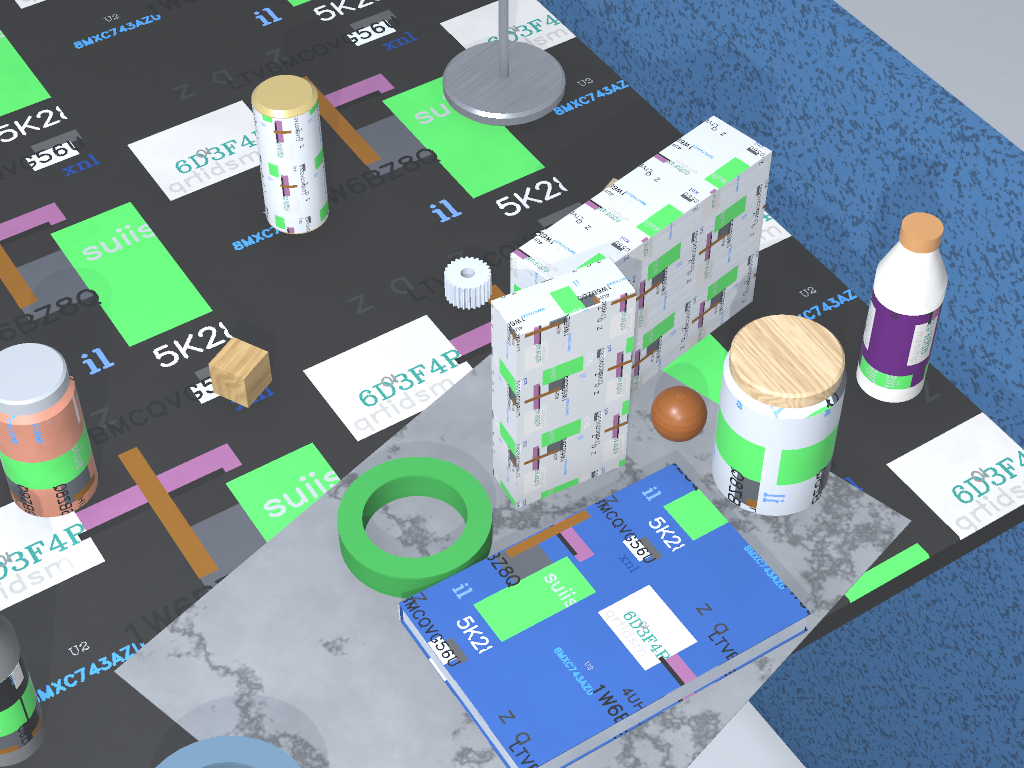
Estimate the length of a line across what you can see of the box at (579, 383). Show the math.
Real span ~ 10.2 cm
Endpoints: (492, 383), (630, 383)
Apparent span = 630 - 492 = 138 px
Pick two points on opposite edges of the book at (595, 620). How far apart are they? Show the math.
Real span ~ 23.8 cm
Endpoints: (457, 699), (742, 537)
Apparent span = sqrt((742 - 457)**2 + (699 - 537)**2) = 328 px
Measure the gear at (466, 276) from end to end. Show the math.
Real span ~ 4.4 cm
Endpoints: (466, 257), (468, 309)
Apparent span = sqrt((468 - 466)**2 + (309 - 257)**2) = 52 px
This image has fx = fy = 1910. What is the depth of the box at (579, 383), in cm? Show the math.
Distance = focal length * real span / apparent span = 1910 * 10.2 / 138 = 141.2 cm
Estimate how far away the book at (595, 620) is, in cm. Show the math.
Distance = focal length * real span / apparent span = 1910 * 23.8 / 328 = 138.6 cm
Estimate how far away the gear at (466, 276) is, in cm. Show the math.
Distance = focal length * real span / apparent span = 1910 * 4.4 / 52 = 161.6 cm
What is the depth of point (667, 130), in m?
1.701
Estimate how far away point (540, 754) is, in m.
1.246
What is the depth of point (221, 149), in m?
1.684
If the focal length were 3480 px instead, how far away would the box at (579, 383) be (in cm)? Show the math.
Distance = focal length * real span / apparent span = 3480 * 10.2 / 138 = 257.2 cm
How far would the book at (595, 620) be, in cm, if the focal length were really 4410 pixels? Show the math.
Distance = focal length * real span / apparent span = 4410 * 23.8 / 328 = 320.0 cm
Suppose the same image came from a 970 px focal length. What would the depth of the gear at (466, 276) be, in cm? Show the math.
Distance = focal length * real span / apparent span = 970 * 4.4 / 52 = 82.1 cm
